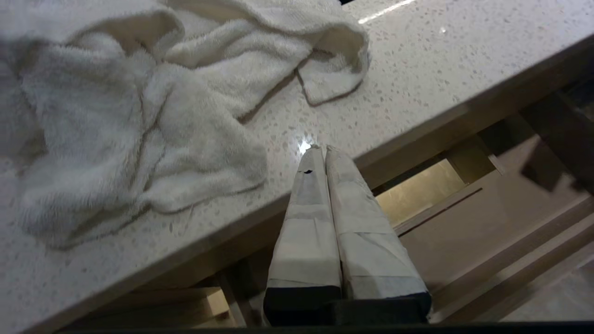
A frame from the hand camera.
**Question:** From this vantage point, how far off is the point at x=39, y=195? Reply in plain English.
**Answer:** From the viewpoint of this photo, the point at x=39, y=195 is 6.5 inches away.

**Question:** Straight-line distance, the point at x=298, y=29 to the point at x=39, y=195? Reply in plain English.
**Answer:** The vector from the point at x=298, y=29 to the point at x=39, y=195 has a length of 7.5 inches.

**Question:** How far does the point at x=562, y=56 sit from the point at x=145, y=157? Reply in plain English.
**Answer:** The point at x=145, y=157 and the point at x=562, y=56 are 13.4 inches apart.

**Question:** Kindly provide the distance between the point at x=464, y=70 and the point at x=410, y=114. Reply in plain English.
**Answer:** The straight-line distance between the point at x=464, y=70 and the point at x=410, y=114 is 2.5 inches.

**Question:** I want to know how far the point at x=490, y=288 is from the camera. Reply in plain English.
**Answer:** The depth of the point at x=490, y=288 is 23.7 inches.

